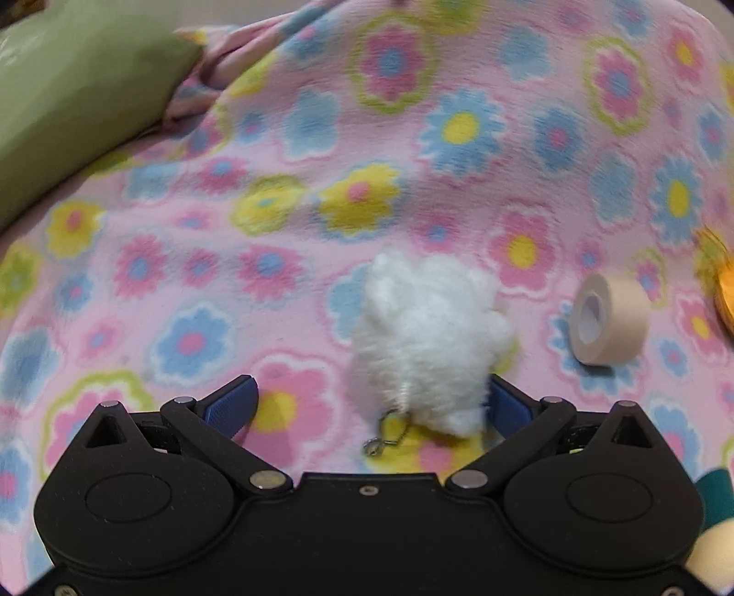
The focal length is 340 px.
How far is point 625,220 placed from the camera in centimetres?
19.7

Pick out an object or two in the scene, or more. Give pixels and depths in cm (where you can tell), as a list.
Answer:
- flowered pink blanket [275, 160]: 24.5 cm
- green pillow [69, 101]
- white fluffy plush [426, 339]: 11.0 cm

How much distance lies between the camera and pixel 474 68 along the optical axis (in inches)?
7.85

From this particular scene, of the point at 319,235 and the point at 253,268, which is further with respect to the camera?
the point at 319,235

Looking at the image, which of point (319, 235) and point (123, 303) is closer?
point (123, 303)

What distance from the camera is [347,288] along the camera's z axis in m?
0.195

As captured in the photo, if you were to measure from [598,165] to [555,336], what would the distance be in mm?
132

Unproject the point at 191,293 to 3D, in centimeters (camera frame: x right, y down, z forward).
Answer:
(-10.5, -0.4, 18.0)

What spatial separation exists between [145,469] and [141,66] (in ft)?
1.075

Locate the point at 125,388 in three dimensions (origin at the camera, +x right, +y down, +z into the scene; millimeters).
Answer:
(-119, 43, 130)

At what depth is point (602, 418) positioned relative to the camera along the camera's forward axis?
7.9cm

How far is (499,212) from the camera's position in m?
0.214

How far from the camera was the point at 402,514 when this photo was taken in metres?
0.052

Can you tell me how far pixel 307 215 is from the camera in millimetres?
220

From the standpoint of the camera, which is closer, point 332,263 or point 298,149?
point 332,263

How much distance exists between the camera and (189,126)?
0.277 metres

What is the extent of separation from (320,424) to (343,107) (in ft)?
0.721

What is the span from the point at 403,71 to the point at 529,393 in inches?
8.95
